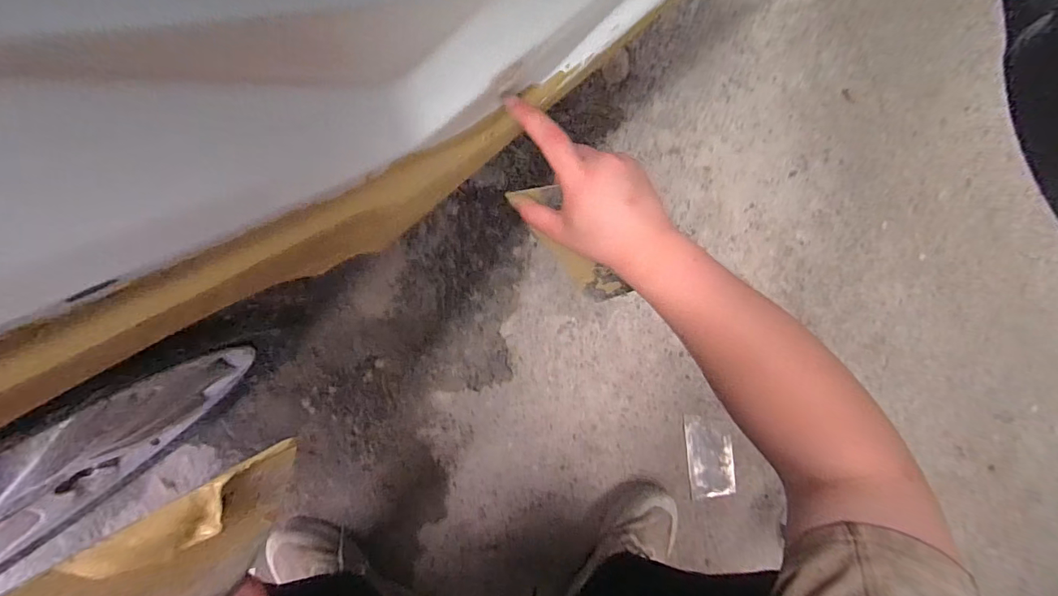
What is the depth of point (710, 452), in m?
0.72
